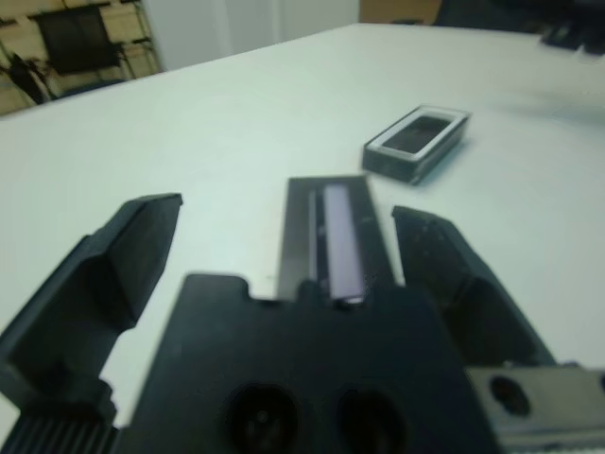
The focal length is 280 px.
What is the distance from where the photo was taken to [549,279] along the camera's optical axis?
0.14 m

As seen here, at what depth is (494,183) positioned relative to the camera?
0.21 meters

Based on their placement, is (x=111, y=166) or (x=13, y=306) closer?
(x=13, y=306)

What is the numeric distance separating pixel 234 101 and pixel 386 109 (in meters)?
0.21

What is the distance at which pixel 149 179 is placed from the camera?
0.842ft

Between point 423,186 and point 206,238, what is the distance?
16.6cm

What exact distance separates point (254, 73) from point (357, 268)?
0.49 meters

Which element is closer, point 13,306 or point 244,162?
point 13,306

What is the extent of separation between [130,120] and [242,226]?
288mm

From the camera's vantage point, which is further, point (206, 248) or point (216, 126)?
point (216, 126)

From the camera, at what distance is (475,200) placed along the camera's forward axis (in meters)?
0.20

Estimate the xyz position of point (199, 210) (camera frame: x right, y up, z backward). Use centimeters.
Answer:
(-6.7, 1.4, -21.6)

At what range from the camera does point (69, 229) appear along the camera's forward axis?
0.21 m

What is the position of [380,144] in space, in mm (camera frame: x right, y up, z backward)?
(74, 65, -217)

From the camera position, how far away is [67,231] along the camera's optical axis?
205 mm

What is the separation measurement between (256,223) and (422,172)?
13.1cm

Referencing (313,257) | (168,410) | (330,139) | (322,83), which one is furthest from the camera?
(322,83)

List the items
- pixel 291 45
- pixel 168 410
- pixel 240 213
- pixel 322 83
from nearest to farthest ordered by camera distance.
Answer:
1. pixel 168 410
2. pixel 240 213
3. pixel 322 83
4. pixel 291 45

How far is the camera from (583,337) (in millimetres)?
121

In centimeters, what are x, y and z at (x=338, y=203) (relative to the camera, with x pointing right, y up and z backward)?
(3.2, 1.5, -16.7)

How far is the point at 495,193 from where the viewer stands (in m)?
0.20

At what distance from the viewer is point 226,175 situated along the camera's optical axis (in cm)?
25.2

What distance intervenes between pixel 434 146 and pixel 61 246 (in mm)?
281
